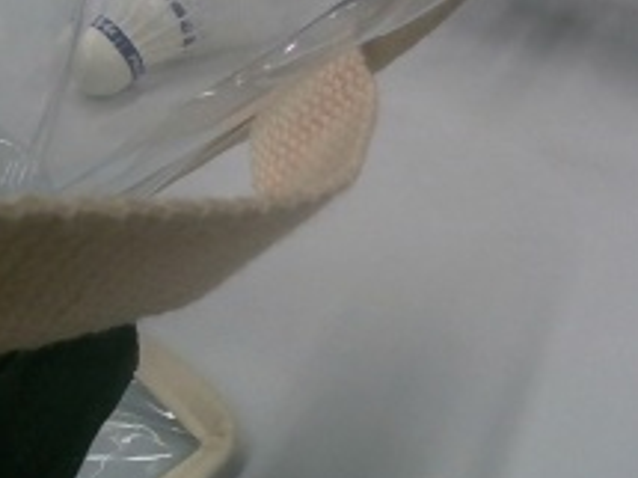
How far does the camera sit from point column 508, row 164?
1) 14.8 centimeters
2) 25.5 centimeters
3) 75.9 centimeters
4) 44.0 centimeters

2

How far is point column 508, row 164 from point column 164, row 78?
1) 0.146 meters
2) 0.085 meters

1

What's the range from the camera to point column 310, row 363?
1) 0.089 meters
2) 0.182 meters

2

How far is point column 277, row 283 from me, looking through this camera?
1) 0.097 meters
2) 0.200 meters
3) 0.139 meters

2

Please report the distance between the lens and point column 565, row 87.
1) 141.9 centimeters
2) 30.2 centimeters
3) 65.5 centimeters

2

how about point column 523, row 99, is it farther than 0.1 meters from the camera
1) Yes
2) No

1

